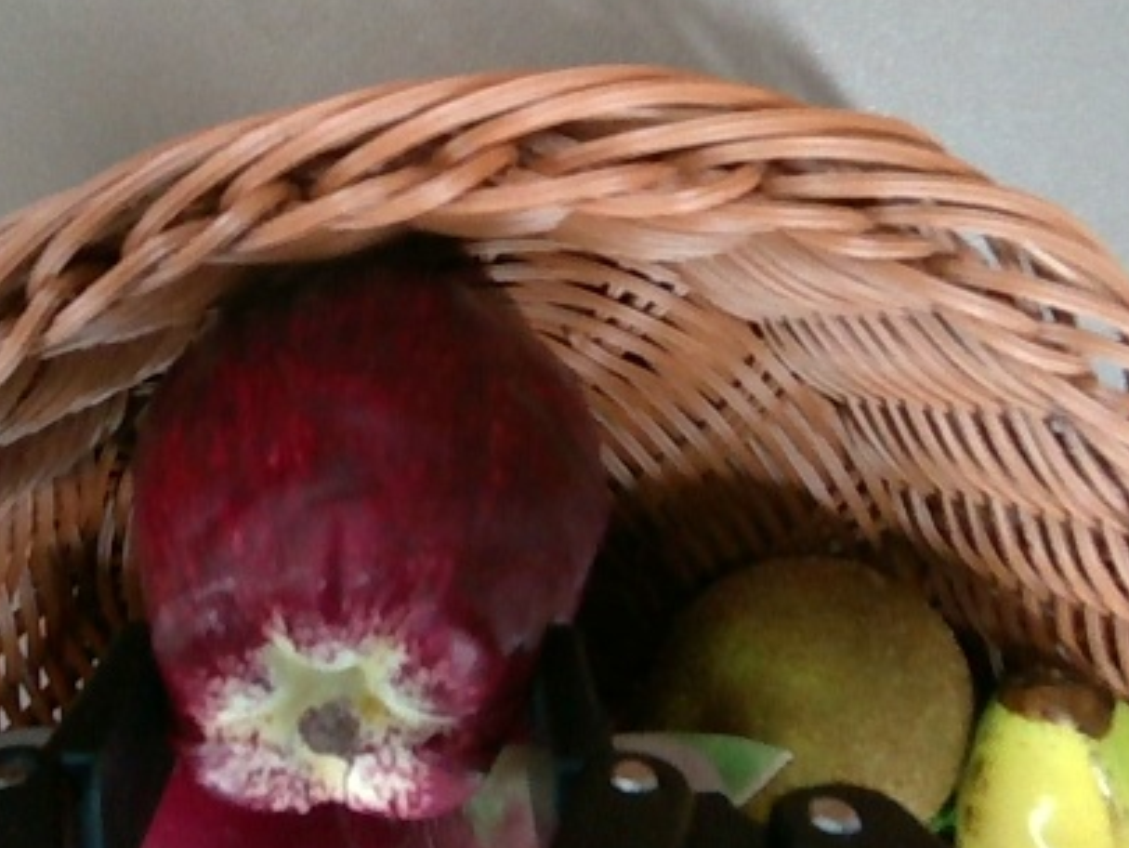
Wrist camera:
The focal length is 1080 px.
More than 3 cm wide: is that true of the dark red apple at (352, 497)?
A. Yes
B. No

A.

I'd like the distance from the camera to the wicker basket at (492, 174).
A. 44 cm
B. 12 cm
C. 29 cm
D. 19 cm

B.

